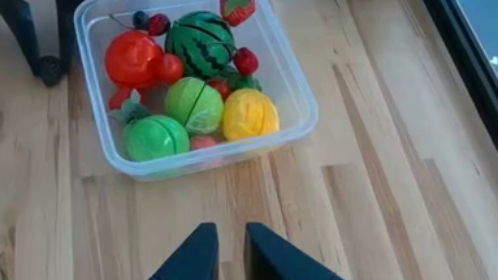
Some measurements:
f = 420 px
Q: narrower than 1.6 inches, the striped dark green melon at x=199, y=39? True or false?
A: False.
